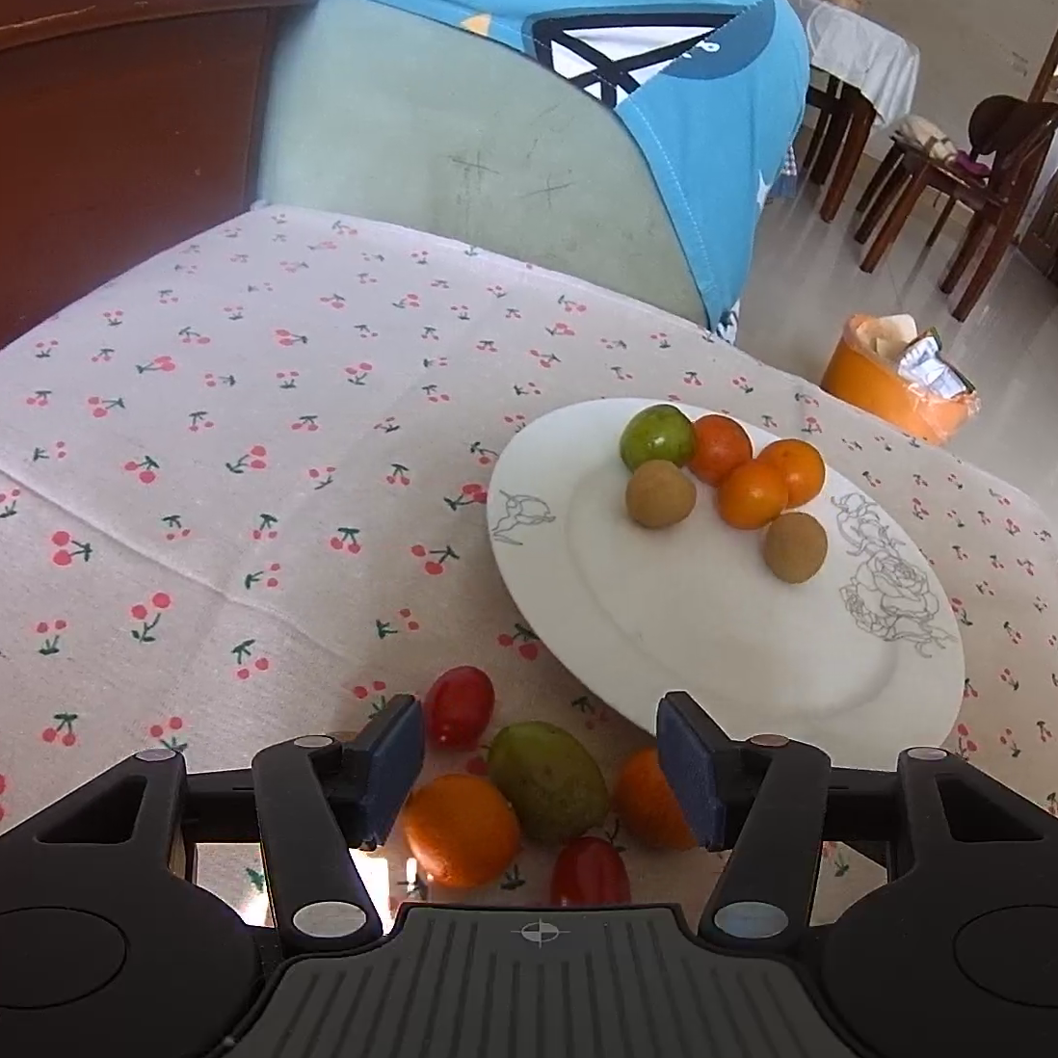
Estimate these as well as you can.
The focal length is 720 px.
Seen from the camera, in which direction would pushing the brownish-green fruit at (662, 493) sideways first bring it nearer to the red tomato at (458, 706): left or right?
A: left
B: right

A

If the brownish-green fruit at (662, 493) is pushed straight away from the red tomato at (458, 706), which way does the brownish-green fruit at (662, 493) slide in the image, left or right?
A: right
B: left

A

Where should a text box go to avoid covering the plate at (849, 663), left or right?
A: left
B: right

A

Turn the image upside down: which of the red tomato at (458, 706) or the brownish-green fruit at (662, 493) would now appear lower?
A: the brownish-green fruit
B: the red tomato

A

